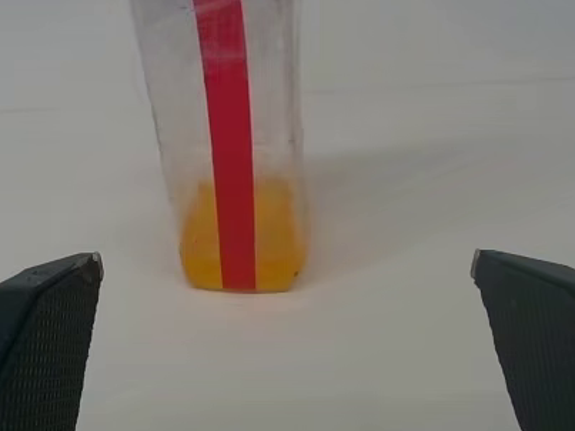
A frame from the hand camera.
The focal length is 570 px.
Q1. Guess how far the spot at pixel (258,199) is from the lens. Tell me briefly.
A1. In camera coordinates, the spot at pixel (258,199) has a depth of 17.9 cm.

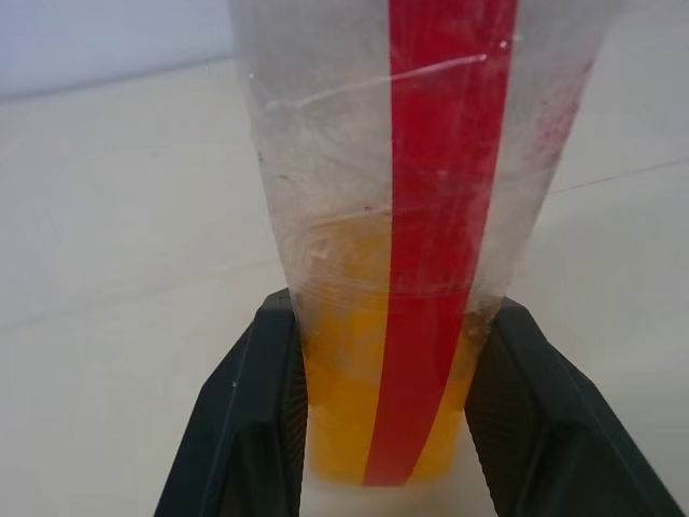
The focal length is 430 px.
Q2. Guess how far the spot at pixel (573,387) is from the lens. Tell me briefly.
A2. In camera coordinates, the spot at pixel (573,387) has a depth of 6.4 cm.

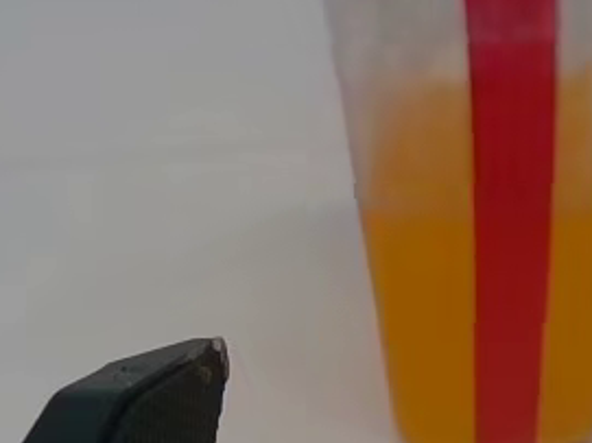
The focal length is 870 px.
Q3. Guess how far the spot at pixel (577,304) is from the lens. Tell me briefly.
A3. In camera coordinates, the spot at pixel (577,304) has a depth of 13.5 cm.

